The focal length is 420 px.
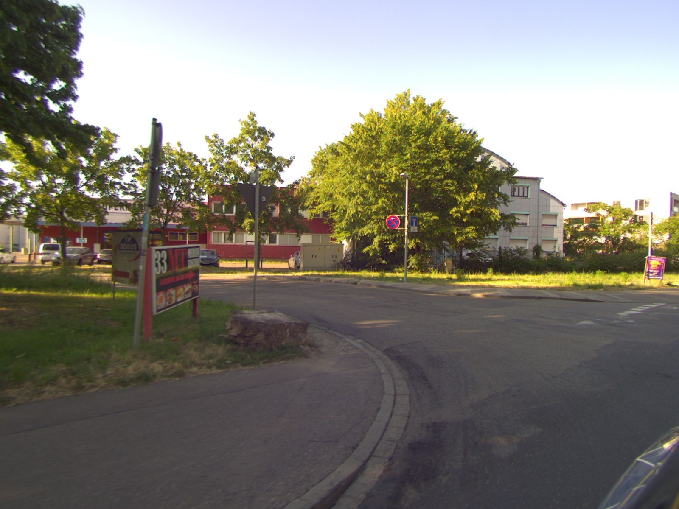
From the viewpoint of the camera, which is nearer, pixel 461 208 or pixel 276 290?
pixel 276 290

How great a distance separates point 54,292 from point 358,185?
16.8m

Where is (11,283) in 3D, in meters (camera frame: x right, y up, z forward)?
(-9.50, -0.81, 11.59)

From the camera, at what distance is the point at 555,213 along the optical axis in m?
55.6

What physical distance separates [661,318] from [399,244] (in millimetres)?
18663

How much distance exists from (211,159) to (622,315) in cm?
2178

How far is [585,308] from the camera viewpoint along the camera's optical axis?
11.4 metres

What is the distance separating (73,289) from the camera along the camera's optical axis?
12.2 meters

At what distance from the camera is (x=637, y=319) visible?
386 inches

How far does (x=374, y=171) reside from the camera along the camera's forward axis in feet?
77.8

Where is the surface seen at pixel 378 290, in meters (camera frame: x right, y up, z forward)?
(1.41, -1.28, 15.64)

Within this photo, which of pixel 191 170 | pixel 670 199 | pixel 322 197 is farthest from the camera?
pixel 670 199

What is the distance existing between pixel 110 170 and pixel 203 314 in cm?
2440

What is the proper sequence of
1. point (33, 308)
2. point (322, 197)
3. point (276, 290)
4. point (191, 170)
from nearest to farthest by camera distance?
point (33, 308), point (276, 290), point (191, 170), point (322, 197)

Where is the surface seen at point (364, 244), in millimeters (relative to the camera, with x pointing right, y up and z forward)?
(1859, 782, 32579)

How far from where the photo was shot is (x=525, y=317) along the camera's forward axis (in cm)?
990

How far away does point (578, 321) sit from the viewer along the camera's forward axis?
939cm

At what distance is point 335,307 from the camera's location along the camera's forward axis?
11184mm

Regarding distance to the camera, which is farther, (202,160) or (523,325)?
(202,160)

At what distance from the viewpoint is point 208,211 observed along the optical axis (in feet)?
85.1

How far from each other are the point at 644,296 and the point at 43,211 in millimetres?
30197

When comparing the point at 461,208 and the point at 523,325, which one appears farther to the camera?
the point at 461,208

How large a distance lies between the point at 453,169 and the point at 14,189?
25.6 metres
